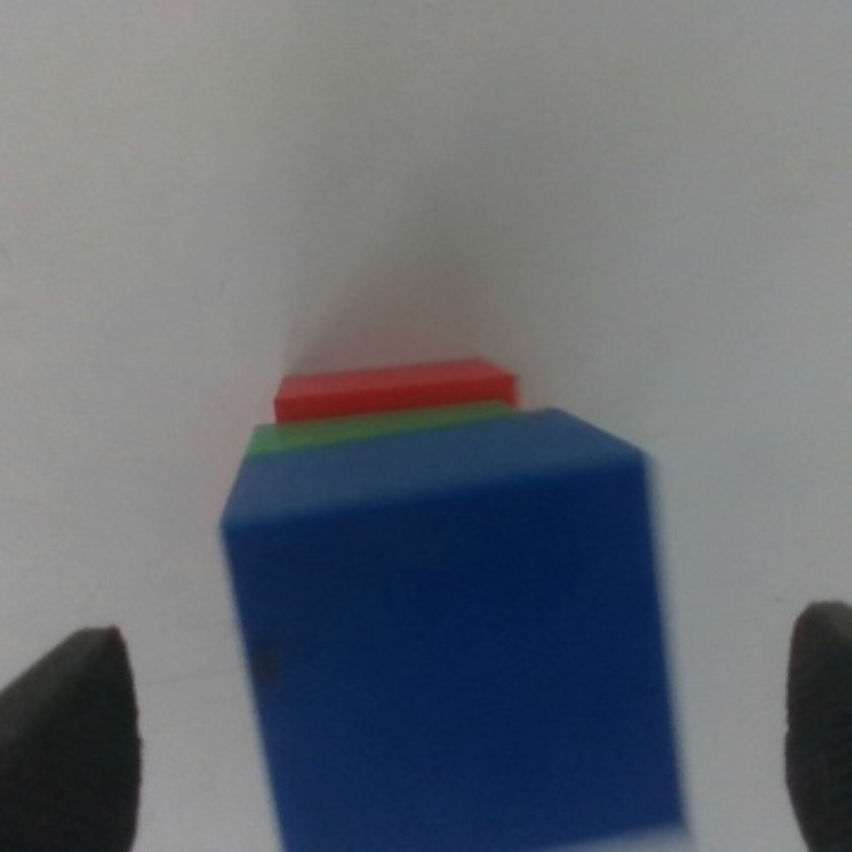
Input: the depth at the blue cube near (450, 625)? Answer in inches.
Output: 6.4
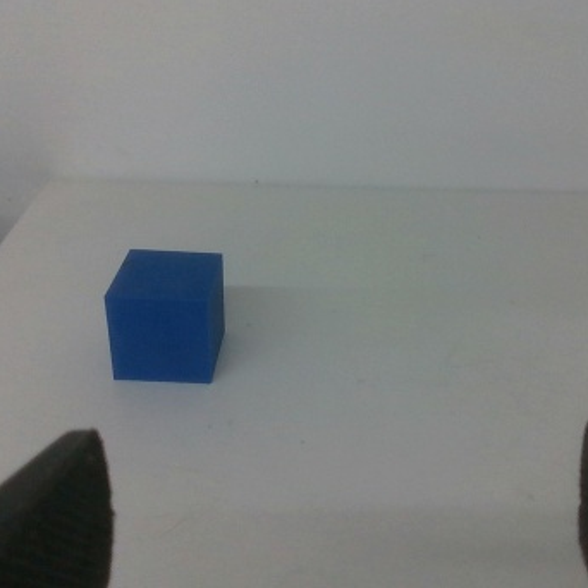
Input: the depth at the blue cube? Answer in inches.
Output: 15.3
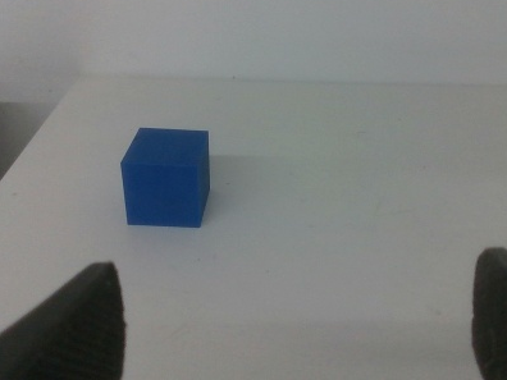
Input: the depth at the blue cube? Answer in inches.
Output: 15.3
